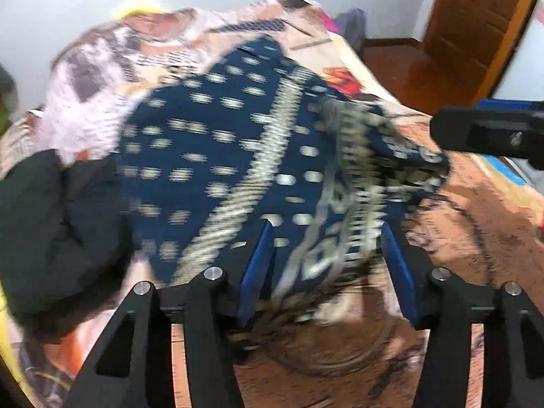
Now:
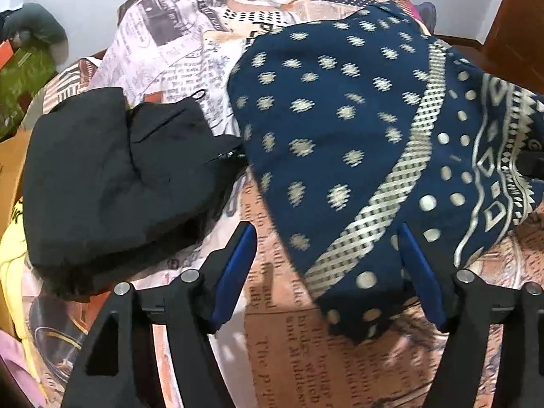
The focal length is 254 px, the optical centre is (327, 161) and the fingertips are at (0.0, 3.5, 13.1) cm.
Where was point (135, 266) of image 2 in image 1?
[85, 308]
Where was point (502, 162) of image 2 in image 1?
[357, 191]
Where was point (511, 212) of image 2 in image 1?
[342, 253]
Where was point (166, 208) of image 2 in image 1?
[88, 261]
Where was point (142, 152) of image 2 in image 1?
[74, 211]
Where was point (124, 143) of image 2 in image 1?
[60, 204]
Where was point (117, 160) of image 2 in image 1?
[55, 222]
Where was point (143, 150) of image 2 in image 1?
[74, 208]
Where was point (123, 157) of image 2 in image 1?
[59, 219]
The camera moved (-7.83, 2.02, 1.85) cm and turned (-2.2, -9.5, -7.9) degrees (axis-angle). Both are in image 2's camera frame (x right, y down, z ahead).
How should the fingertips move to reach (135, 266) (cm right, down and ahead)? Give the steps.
Match in image 1: (85, 308)
Lens distortion: too large to triangulate
Estimated depth: about 16.1 cm
Right of the camera: about -16.9 cm
Down from the camera: about 9.2 cm
From the fingertips = (right, down, depth) - fingertips = (-16.9, 9.2, 16.1) - (0.0, 3.5, 13.1) = (-16.9, 5.7, 3.0) cm
Would the fingertips close on that exact spot? no
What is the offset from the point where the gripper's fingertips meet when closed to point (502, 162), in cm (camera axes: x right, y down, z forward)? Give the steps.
Match in image 1: (357, 191)
Lens distortion: too large to triangulate
Estimated depth: about 16.6 cm
Right of the camera: about 13.8 cm
Down from the camera: about 0.1 cm
From the fingertips = (right, down, depth) - fingertips = (13.8, 0.1, 16.6) - (0.0, 3.5, 13.1) = (13.8, -3.4, 3.5) cm
Would the fingertips close on that exact spot? no
